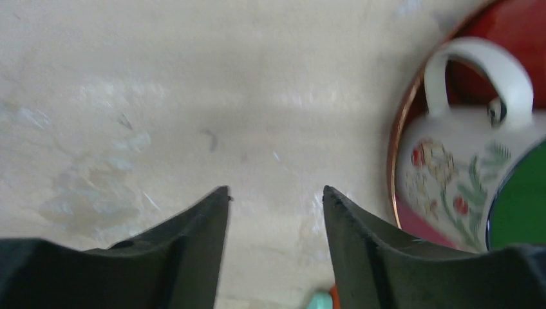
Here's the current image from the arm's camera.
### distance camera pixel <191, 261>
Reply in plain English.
Measured from the camera, pixel <191, 261> is 8 centimetres away.

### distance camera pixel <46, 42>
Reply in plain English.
Measured from the camera, pixel <46, 42> is 20 centimetres away.

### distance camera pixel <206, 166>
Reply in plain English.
Measured from the camera, pixel <206, 166> is 24 centimetres away.

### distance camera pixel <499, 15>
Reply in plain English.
Measured from the camera, pixel <499, 15> is 20 centimetres away.

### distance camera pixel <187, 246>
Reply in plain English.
Measured from the camera, pixel <187, 246> is 8 centimetres away.

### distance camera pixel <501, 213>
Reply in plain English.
Measured from the camera, pixel <501, 213> is 14 centimetres away.

